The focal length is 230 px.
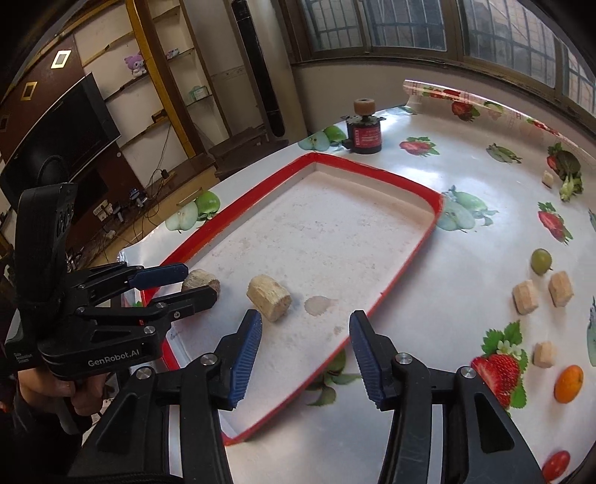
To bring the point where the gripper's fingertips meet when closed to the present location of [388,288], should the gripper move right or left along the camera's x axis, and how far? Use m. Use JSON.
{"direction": "right", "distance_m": 0.061}

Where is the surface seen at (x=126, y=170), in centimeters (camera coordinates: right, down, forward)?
(-148.6, -71.9, 139.2)

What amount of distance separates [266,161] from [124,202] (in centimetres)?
187.1

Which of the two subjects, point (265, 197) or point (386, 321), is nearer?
point (386, 321)

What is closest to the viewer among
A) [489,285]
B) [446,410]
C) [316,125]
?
[446,410]

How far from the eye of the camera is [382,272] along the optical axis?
0.198 meters

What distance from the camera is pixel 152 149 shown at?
1480mm

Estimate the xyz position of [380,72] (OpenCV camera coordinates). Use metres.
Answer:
(0.493, -1.184, 1.063)

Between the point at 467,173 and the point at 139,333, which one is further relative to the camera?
the point at 467,173

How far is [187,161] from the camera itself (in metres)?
1.729

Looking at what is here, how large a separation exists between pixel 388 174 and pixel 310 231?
0.375ft

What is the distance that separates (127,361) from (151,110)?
2.058m

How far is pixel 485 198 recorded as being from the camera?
0.742 ft

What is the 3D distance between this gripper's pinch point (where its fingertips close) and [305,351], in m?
0.055

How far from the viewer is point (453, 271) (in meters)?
0.181

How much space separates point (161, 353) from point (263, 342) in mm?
93

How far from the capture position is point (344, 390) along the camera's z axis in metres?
0.144

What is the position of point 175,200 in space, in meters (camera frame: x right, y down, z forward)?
(-0.961, -0.420, 1.490)

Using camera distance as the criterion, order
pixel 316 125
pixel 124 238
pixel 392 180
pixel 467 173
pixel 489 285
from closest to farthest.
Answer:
pixel 489 285
pixel 392 180
pixel 467 173
pixel 124 238
pixel 316 125

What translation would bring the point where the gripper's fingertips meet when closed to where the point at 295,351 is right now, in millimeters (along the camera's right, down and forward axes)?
(-7, 38, 41)

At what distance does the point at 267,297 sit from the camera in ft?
0.577

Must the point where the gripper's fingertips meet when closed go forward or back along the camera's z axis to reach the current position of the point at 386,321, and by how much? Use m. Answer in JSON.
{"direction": "forward", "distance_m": 0.042}

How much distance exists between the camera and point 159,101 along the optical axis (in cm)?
125.9

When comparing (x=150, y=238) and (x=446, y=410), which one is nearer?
(x=446, y=410)

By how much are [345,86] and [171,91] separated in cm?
135.2

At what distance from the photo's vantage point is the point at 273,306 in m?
0.172

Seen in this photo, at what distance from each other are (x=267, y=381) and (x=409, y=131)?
1.558ft
